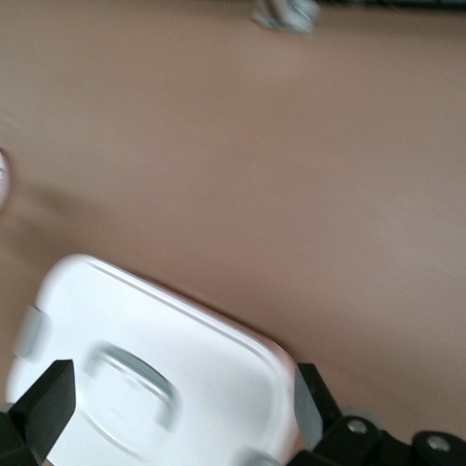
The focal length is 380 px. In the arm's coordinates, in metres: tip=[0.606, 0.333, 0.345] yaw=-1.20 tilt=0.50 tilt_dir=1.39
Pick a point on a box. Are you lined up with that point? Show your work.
Box: at (161, 379)
Spot straight below the gripper: (319, 315)
Gap right in the picture ≈ -0.138 m
Gap up in the picture ≈ -0.057 m
Picture right, in the arm's axes = (cos(yaw), sin(yaw)) = (cos(-1.20), sin(-1.20)) = (0.362, -0.932)
Picture up, in the arm's axes = (-sin(yaw), cos(yaw)) = (0.932, 0.362)
Move = gap right · picture right + gap up · picture up = -0.138 · (0.362, -0.932) + (-0.057) · (0.932, 0.362) = (-0.103, 0.108) m
Target = tip + move = (0.606, 0.333) + (-0.103, 0.108) = (0.503, 0.441) m
Length of the move = √((-0.103)² + 0.108²) = 0.149 m
Lined up (within 0.02 m)? 0.149 ≥ 0.02, so no
